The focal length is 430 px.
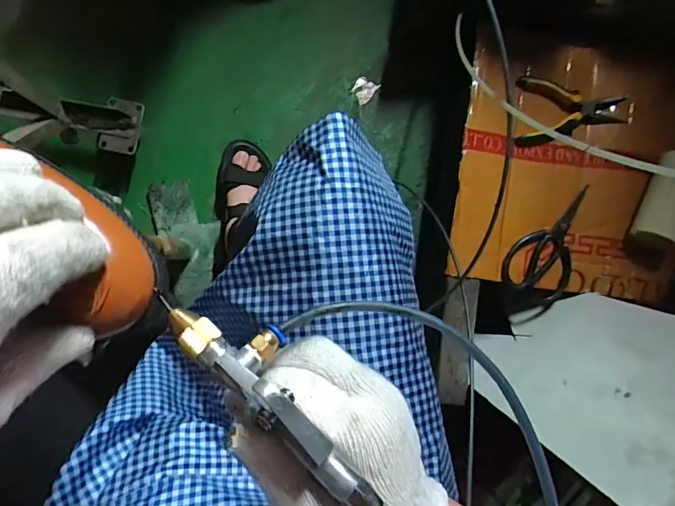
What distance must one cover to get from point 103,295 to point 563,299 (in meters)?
0.741

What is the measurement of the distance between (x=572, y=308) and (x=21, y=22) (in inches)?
45.58

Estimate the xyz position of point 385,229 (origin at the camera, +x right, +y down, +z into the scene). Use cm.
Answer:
(4.3, -2.2, 39.5)

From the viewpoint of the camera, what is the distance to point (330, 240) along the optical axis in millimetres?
365

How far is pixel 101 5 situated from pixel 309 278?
0.854m

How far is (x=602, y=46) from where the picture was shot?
2.461ft

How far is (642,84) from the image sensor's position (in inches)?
29.50

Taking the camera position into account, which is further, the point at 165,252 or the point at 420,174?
the point at 420,174

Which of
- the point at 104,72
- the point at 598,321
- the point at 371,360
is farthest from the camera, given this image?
the point at 104,72

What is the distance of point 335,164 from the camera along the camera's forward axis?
1.226 ft

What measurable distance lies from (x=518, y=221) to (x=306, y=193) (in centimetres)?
49.8

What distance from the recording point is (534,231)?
741mm

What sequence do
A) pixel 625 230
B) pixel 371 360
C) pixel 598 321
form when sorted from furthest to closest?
pixel 625 230 > pixel 598 321 > pixel 371 360

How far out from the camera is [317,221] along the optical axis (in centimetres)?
36.7

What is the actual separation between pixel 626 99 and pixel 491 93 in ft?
0.832

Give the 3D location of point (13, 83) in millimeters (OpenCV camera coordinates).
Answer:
(-463, -243, 621)

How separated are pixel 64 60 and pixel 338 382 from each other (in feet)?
3.236

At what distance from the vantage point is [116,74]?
0.894 metres

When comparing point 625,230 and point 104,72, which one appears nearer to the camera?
point 625,230

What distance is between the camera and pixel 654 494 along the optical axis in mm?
435

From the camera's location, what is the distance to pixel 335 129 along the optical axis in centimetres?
37.9

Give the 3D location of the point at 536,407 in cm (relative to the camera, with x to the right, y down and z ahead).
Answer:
(30.0, 23.3, 65.5)

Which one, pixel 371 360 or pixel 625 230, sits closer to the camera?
pixel 371 360
